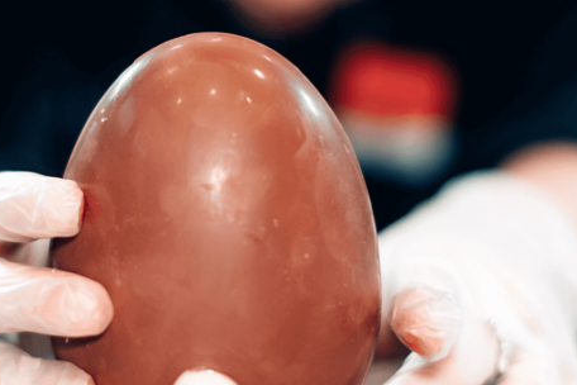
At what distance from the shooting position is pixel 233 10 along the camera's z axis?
927mm

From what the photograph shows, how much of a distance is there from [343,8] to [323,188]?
569 millimetres

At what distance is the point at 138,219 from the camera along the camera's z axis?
1.31 feet

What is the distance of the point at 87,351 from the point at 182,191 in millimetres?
82

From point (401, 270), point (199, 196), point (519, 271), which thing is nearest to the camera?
point (199, 196)

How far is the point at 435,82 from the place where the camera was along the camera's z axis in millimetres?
1063

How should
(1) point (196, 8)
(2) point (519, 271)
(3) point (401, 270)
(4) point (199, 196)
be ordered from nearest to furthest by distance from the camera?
(4) point (199, 196)
(3) point (401, 270)
(2) point (519, 271)
(1) point (196, 8)

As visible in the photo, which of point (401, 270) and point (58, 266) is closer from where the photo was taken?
point (58, 266)

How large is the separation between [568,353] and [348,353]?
0.19m

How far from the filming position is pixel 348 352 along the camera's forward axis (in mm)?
421

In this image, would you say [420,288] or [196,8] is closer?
[420,288]

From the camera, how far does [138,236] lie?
15.7 inches

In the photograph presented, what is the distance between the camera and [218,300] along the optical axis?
40cm

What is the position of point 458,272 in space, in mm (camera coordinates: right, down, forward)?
(95, 44, 565)

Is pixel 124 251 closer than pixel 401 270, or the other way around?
pixel 124 251

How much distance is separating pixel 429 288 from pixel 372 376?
0.14m

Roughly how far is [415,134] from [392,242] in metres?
0.45

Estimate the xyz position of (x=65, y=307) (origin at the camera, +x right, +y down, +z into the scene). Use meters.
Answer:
(-0.09, 0.05, 0.40)

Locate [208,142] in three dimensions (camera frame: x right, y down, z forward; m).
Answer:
(-0.03, -0.02, 0.40)

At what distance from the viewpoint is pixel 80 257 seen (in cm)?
42

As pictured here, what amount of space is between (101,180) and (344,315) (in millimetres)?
116

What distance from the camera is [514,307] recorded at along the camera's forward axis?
564mm

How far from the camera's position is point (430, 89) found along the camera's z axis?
106 cm
